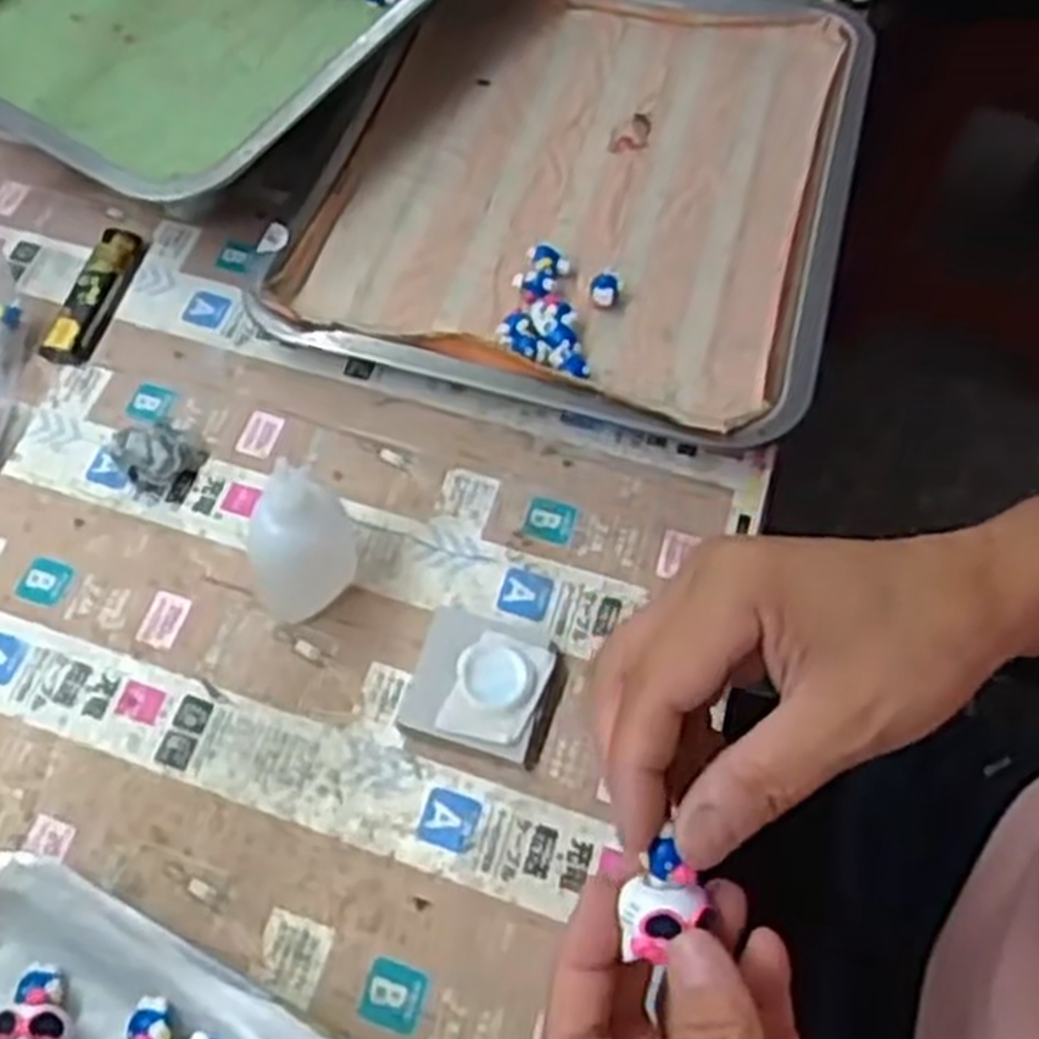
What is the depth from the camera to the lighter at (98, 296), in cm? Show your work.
Edge pixels: (132, 231), (56, 363)
Physical size across the line of sight ≈ 7.6 cm
Size in the image = √((132 - 56)² + (363 - 231)²) = 152 px
Focal length ≈ 1110 px
Depth = focal length × physical size / size in the image = 1110 × 7.6 / 152 = 55.5 cm
